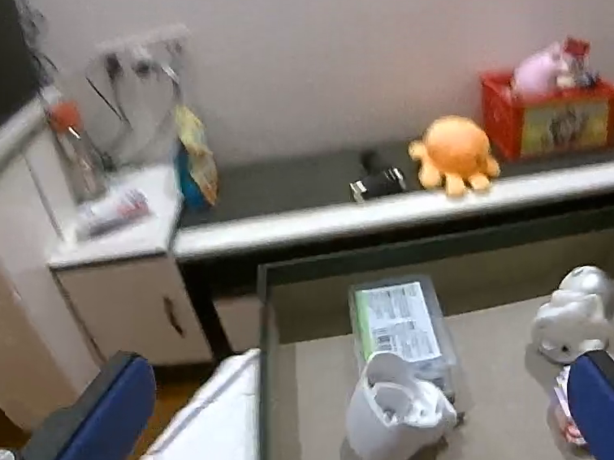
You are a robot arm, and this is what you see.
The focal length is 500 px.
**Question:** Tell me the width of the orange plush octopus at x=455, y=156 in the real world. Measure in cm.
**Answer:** around 17.2 cm

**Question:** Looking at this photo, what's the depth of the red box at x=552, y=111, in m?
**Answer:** around 1.124 m

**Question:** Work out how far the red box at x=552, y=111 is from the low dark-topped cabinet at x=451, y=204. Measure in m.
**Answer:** around 0.365 m

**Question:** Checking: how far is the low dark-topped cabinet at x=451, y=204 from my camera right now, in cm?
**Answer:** around 103.9 cm

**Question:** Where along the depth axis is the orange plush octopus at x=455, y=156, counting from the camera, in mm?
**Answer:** around 1057 mm

